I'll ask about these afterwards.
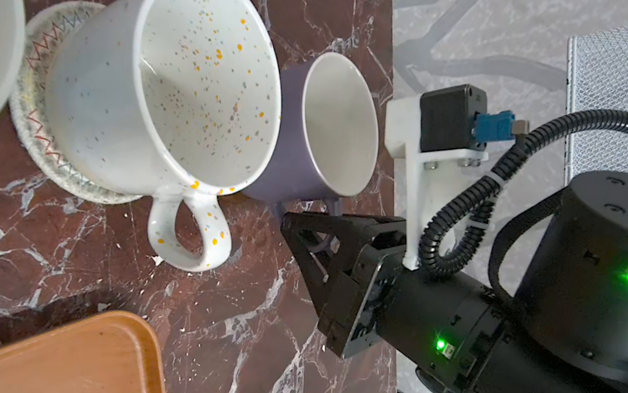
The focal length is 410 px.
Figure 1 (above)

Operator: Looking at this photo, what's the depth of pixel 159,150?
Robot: 160 millimeters.
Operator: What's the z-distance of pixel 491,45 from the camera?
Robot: 615 millimeters.
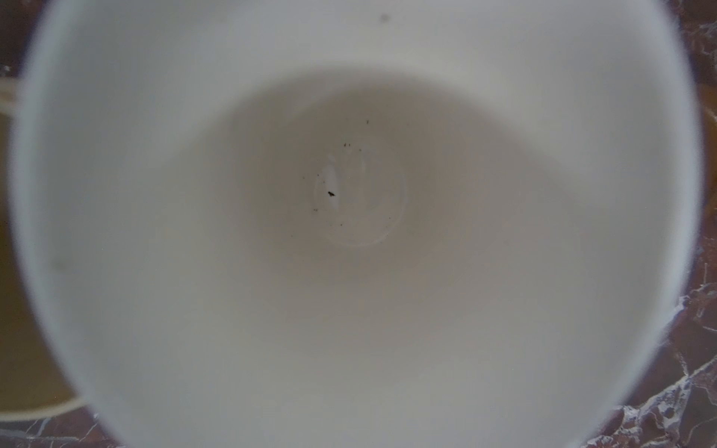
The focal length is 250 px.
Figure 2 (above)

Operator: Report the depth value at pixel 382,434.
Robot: 59 millimeters.
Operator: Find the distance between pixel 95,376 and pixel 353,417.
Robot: 57 millimeters.
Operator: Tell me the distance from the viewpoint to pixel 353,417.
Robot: 68 millimeters.
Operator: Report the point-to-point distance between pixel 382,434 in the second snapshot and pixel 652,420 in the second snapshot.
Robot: 383 millimeters.
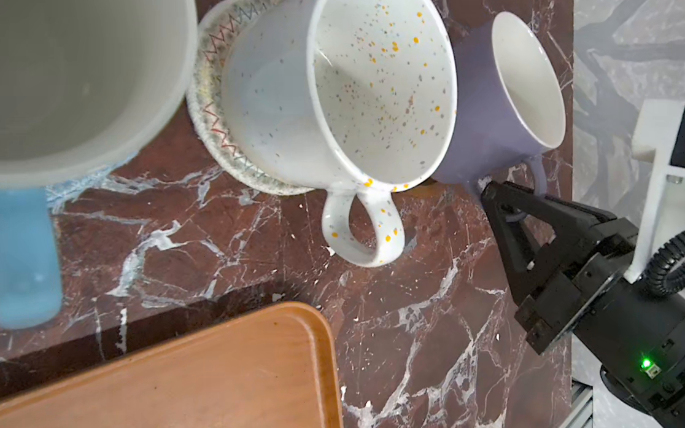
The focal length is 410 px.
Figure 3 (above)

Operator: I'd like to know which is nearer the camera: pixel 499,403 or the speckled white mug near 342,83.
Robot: The speckled white mug near 342,83.
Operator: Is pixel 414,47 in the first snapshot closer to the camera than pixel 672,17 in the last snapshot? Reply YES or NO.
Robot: NO.
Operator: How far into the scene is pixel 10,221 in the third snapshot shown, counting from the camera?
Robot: 112 millimeters.
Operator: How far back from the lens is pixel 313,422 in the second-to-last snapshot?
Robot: 62 millimeters.
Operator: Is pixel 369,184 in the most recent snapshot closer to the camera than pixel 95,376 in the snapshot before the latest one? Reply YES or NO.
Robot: NO.
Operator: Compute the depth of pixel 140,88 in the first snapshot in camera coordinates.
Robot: 152 millimeters.
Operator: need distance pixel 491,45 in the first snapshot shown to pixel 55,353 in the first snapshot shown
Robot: 613 millimeters.
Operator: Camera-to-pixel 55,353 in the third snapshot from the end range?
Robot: 206 millimeters.
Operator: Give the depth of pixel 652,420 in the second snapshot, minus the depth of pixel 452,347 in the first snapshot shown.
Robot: 38 millimeters.
